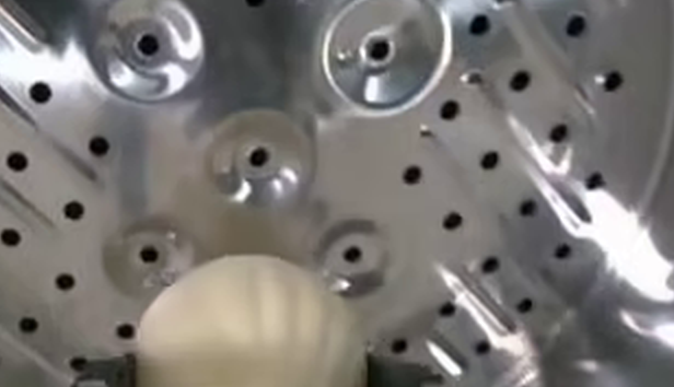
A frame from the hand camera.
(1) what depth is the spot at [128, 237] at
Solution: 23.8 cm
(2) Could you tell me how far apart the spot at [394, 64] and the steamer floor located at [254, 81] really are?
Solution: 4.4 cm
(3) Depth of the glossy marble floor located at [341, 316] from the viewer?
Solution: I'd need a view that shows the glossy marble floor, and this one doesn't.
